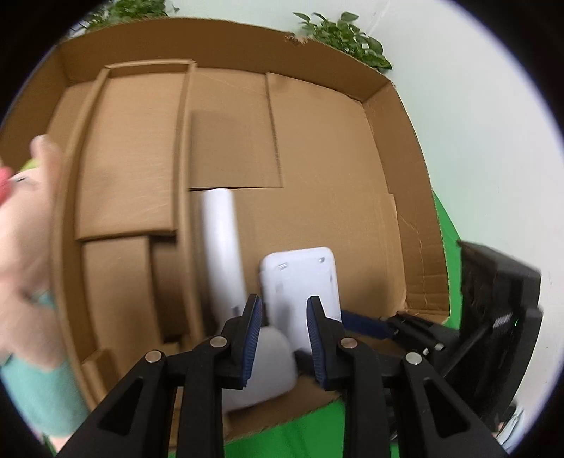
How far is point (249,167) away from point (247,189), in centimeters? 2.3 cm.
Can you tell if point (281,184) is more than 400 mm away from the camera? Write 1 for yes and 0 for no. 0
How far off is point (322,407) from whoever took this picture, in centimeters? 11.7 cm.
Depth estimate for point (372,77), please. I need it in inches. 8.8 in.
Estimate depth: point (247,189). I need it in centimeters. 18.3 cm.
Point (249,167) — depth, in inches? 7.4 in.
